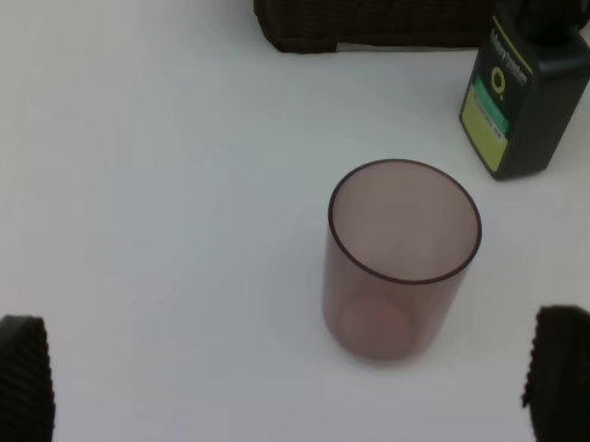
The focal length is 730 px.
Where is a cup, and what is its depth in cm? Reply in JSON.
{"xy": [404, 224], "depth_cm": 37.9}
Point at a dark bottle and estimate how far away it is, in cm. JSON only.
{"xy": [534, 66], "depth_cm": 39.1}
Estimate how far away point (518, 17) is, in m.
0.410
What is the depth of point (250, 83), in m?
0.515
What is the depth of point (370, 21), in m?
0.507
